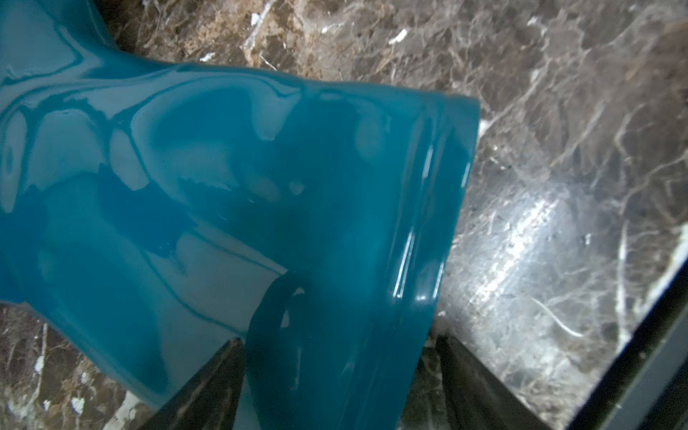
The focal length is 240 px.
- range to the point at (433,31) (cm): 11.9
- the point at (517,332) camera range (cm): 9.9
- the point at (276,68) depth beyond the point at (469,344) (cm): 3.3
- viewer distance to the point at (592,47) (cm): 10.4
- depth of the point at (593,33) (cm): 10.4
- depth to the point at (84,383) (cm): 14.2
